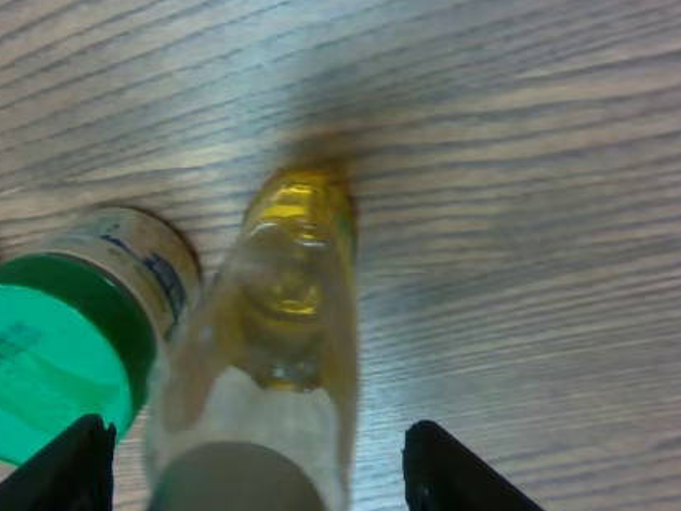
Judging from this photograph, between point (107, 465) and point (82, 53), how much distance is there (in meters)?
0.164

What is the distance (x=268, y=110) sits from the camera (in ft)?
0.656

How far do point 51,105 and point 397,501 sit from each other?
23.8 centimetres

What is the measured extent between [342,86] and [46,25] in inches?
4.51

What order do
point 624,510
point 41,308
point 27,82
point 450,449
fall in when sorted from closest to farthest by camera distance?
point 450,449, point 41,308, point 27,82, point 624,510

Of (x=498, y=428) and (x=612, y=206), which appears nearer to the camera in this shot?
(x=612, y=206)

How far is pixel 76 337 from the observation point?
14.1 centimetres

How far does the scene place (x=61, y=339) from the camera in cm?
14.1

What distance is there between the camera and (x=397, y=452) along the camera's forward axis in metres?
0.254

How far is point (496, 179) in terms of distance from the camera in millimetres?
209

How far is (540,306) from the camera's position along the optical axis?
22.8 centimetres

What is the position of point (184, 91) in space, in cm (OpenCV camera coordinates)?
(-6.0, -6.3, 19.7)

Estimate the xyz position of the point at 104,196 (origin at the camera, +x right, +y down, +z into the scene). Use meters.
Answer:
(-0.099, -0.025, 0.211)

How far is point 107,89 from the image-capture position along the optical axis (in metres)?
0.196

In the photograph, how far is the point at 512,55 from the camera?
7.64 inches

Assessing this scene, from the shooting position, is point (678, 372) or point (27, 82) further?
point (678, 372)

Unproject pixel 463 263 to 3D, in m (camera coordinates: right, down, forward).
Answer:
(0.048, 0.003, 0.221)

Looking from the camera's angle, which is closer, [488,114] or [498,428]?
[488,114]

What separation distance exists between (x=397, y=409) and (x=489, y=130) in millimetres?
126

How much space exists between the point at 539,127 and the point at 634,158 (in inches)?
1.44

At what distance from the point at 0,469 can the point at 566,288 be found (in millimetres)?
290

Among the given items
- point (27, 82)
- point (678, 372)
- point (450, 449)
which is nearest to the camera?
point (450, 449)

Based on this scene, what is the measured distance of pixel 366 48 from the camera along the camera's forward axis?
0.193m
